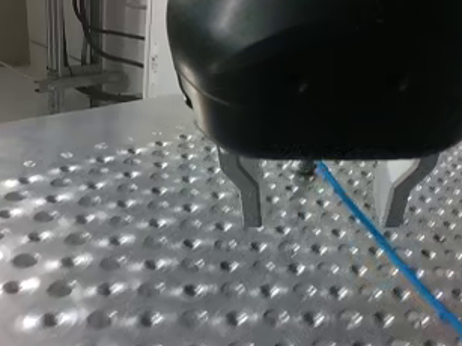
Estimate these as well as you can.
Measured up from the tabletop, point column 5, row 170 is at 0 inches.
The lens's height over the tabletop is 4 inches.
